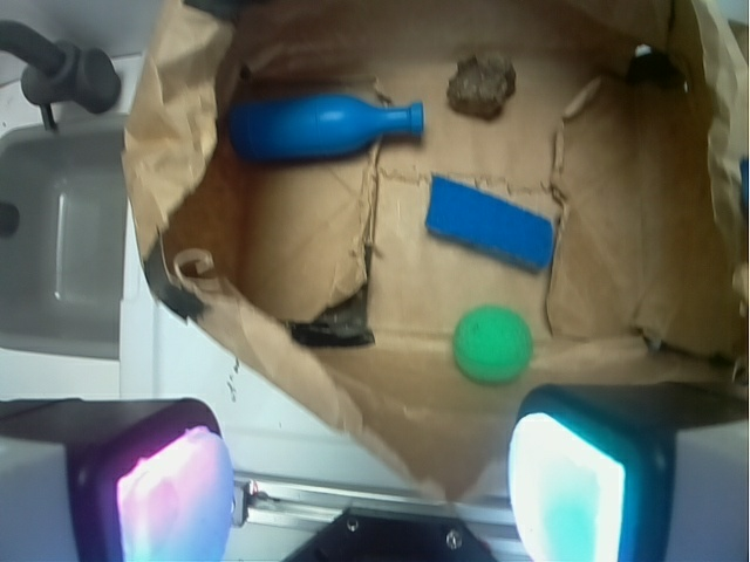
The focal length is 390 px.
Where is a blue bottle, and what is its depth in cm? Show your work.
Position in the image: (309, 128)
Edge pixels: (230, 134), (423, 119)
Size in the image = sqrt((423 - 230)^2 + (134 - 119)^2) = 194 px
Physical size ≈ 10.9 cm
Distance = focal length * physical size / size in the image = 390 * 10.9 / 194 = 21.9 cm
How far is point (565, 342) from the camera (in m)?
0.216
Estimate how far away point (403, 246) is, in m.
0.232
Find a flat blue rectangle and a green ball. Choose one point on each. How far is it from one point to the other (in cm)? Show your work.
Flat blue rectangle: at (490, 223), depth ≈ 20.6 cm
Green ball: at (492, 343), depth ≈ 19.1 cm
Offset across the image ≈ 6.3 cm
Depth offset = 20.6 - 19.1 = 1.5 cm
Distance = sqrt(offset across the image^2 + depth offset^2) = sqrt(6.3^2 + 1.5^2) = 6.5 cm
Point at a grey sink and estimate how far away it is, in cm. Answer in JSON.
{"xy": [59, 247], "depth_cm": 35.8}
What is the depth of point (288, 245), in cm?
24.1
